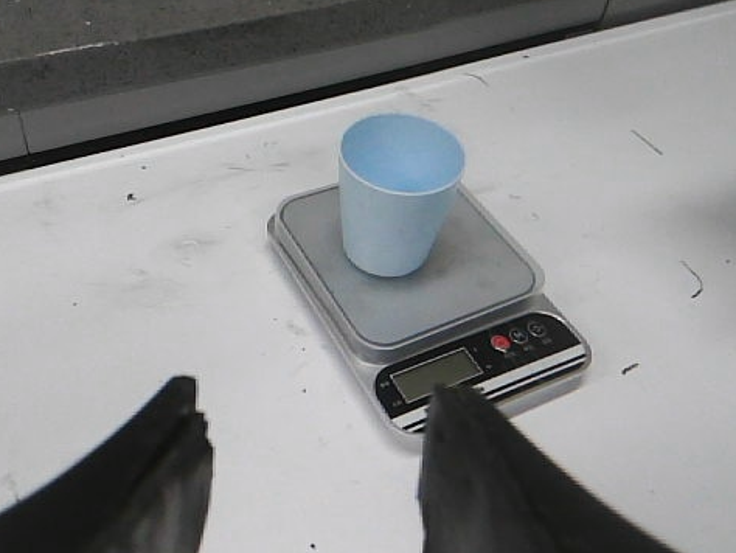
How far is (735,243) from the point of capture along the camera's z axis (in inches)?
24.04

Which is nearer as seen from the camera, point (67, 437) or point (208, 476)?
point (208, 476)

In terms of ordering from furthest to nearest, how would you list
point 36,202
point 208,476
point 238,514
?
1. point 36,202
2. point 238,514
3. point 208,476

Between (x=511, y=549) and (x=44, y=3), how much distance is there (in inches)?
23.15

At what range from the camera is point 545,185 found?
63.4cm

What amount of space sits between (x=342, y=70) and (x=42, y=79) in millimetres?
261

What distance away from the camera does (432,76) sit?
2.403 ft

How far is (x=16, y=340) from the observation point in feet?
1.54

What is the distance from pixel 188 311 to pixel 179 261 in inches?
1.84

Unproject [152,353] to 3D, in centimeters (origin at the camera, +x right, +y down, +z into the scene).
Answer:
(-13.5, 4.8, 47.5)

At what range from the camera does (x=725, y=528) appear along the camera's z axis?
0.44 m

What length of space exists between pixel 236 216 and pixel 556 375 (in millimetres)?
256

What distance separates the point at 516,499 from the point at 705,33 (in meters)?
0.88

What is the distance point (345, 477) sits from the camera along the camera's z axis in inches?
16.98

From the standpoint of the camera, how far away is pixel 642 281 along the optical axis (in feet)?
1.87

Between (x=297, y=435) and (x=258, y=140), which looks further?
(x=258, y=140)

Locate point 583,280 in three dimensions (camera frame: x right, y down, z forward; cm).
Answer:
(15.6, 0.3, 56.2)

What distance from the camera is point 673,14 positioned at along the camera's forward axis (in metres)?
0.87

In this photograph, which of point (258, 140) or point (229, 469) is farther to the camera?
point (258, 140)

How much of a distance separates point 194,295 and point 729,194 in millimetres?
447

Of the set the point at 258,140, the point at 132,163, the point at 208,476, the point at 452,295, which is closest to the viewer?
the point at 208,476

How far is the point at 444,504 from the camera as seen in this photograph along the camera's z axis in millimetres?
114

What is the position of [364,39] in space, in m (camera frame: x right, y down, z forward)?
(-0.003, -0.204, 0.653)
